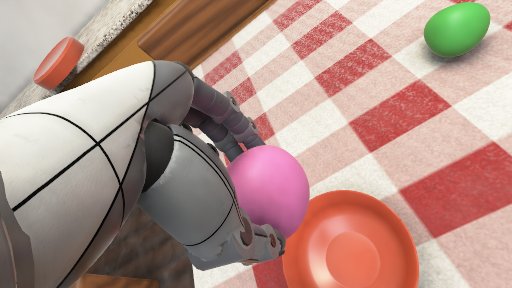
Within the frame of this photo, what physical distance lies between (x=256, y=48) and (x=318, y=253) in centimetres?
50.3

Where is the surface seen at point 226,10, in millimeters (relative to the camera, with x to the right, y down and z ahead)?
(-83, -377, 742)

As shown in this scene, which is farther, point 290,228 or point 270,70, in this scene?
point 270,70

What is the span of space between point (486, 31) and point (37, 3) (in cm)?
175.3

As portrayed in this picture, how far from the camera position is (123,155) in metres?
0.068

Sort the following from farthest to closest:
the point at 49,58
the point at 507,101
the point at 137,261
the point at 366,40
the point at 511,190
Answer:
the point at 49,58 → the point at 137,261 → the point at 366,40 → the point at 507,101 → the point at 511,190

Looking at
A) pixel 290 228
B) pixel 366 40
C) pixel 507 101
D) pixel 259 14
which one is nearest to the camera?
pixel 290 228

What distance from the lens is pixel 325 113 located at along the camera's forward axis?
45.6 centimetres

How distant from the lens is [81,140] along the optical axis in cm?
6.1

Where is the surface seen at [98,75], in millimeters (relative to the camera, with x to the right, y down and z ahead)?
(-727, -316, 1213)

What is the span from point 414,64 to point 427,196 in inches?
8.27

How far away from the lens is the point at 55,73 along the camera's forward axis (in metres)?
1.080

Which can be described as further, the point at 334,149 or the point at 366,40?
the point at 366,40

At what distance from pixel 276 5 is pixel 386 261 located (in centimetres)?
65.1

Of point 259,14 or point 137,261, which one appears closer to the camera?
point 137,261

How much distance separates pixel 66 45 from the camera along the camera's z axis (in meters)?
1.098

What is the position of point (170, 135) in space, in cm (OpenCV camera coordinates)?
(-2.9, -0.3, 8.9)

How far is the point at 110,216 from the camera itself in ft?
0.206

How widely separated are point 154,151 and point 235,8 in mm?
768

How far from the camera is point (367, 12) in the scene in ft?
1.675

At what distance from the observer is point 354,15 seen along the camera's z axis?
0.526 meters

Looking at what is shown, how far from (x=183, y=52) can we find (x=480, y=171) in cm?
75.3

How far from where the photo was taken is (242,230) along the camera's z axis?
0.354 ft
